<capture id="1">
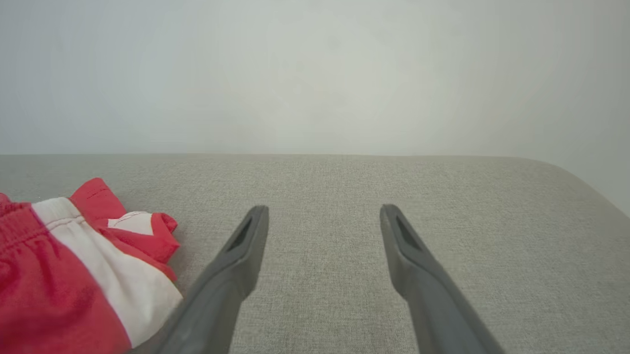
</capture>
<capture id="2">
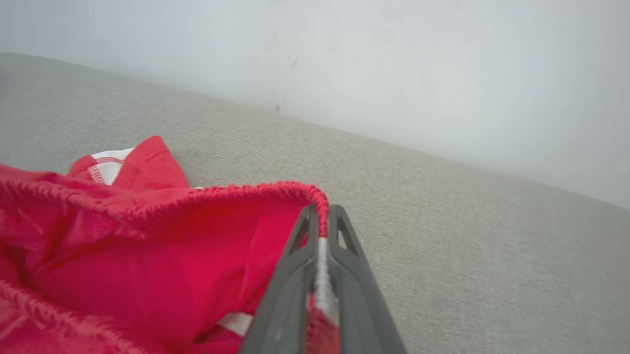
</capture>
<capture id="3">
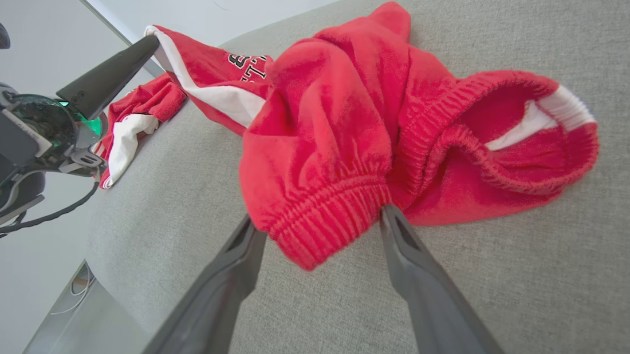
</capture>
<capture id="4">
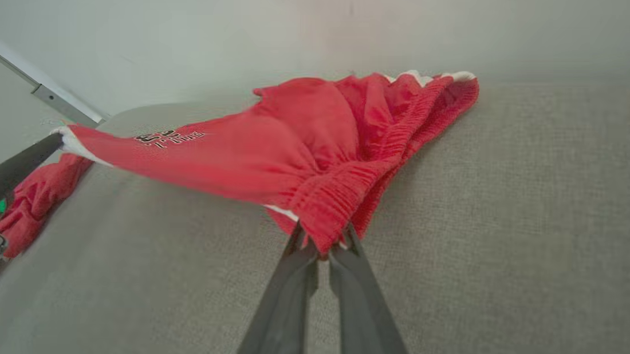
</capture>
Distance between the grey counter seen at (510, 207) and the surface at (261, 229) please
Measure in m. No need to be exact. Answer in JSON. {"estimate_m": 0.16}
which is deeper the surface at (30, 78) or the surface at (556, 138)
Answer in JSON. {"estimate": "surface at (30, 78)"}
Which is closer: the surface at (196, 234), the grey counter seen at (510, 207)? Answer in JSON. {"estimate": "grey counter seen at (510, 207)"}
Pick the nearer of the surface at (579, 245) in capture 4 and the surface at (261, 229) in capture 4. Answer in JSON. {"estimate": "surface at (579, 245) in capture 4"}
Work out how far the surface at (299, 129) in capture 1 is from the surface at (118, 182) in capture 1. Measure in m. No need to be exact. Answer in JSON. {"estimate_m": 0.30}
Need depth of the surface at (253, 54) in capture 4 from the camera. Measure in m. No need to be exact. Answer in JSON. {"estimate_m": 0.47}
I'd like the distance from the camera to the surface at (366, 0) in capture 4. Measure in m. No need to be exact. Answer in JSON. {"estimate_m": 0.32}
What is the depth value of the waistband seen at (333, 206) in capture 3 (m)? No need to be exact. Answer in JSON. {"estimate_m": 0.09}
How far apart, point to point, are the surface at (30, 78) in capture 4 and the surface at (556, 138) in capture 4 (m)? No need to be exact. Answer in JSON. {"estimate_m": 1.22}
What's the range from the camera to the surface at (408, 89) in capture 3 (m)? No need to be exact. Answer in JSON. {"estimate_m": 0.13}
